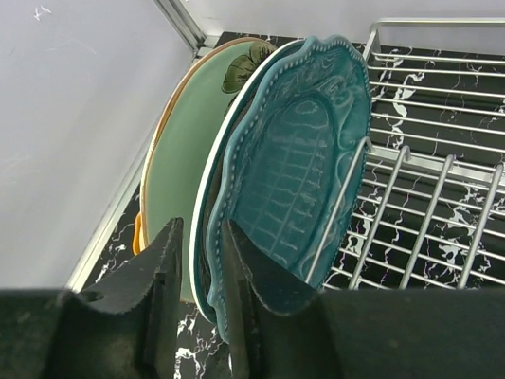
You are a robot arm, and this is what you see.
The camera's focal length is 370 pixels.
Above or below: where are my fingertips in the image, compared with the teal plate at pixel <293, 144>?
below

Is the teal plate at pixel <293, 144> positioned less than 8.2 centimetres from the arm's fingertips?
no

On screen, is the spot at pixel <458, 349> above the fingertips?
no

